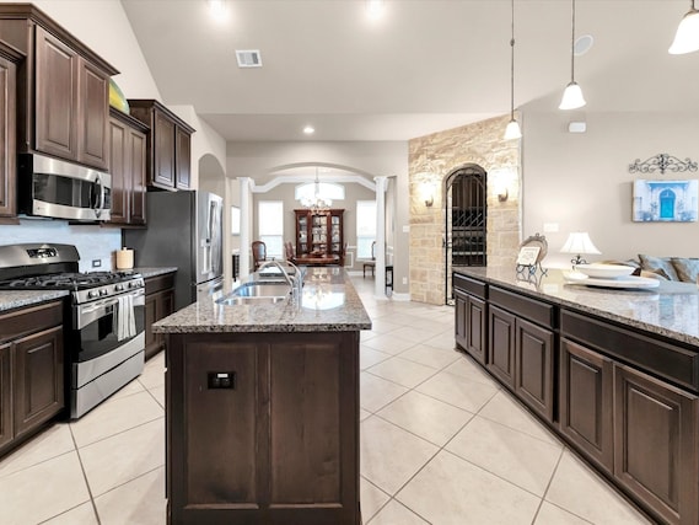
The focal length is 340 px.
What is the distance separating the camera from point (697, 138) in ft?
15.5

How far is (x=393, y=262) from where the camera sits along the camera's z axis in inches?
253

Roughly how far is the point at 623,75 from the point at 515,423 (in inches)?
187

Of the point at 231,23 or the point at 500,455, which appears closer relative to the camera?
the point at 500,455

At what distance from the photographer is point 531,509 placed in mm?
1457

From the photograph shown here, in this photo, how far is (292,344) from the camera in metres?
1.32

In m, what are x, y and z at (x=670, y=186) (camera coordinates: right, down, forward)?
(4.54, -1.08, 4.71)

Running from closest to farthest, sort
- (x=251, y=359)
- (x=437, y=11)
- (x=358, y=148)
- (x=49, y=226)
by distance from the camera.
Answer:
(x=251, y=359)
(x=49, y=226)
(x=437, y=11)
(x=358, y=148)

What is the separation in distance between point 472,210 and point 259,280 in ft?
14.9

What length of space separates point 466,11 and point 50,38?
373 cm

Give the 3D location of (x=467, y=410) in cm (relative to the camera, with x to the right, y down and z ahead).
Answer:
(82, 102, 232)

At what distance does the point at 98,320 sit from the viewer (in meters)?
2.34

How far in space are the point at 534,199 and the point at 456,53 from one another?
2271 millimetres

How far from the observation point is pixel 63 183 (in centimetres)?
236

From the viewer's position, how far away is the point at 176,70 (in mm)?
4224

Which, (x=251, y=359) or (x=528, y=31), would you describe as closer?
(x=251, y=359)

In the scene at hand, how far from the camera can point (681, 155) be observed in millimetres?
4763

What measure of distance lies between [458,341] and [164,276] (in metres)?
3.05

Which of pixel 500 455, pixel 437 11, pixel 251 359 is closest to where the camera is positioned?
pixel 251 359

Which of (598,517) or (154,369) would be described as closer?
(598,517)

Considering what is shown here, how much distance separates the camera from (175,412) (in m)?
1.30

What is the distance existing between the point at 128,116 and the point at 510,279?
3.73m

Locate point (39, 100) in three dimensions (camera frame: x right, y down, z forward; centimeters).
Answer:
(-197, -103, 217)
